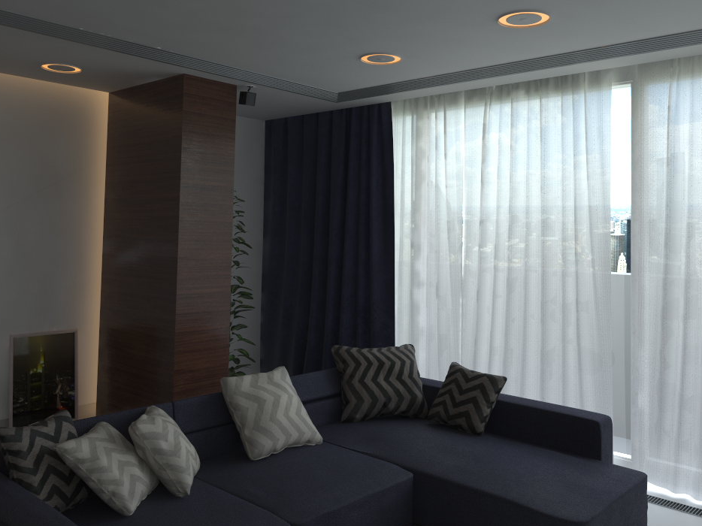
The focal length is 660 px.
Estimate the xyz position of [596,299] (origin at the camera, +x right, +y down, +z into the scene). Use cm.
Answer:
(157, 23, 431)

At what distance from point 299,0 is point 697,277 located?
9.04 ft

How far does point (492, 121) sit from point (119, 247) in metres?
2.94

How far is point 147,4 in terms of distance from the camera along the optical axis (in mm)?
3061

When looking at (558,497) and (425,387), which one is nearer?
(558,497)

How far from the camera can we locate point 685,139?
12.8 ft

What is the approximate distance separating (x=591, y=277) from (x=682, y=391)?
85cm

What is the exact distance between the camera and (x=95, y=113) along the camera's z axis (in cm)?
520

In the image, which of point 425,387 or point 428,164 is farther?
point 428,164

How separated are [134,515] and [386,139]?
3476 mm

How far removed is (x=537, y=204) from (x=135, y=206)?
289 cm

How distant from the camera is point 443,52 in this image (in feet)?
12.5

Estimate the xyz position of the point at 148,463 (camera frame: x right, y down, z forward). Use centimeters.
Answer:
(-88, 87, 299)

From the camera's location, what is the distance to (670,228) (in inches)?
153

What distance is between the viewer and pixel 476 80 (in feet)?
14.7

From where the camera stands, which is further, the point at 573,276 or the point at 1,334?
the point at 1,334

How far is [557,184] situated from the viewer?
14.8 ft

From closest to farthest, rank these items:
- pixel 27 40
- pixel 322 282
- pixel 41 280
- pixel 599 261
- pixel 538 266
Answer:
1. pixel 27 40
2. pixel 599 261
3. pixel 538 266
4. pixel 41 280
5. pixel 322 282

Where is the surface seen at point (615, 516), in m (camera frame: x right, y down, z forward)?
(1.20, 1.15, 3.14)

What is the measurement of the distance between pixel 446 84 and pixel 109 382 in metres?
3.34

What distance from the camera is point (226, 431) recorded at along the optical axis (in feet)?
11.9

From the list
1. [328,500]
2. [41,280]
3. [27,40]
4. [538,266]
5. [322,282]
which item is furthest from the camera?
[322,282]

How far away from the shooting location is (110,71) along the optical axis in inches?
174
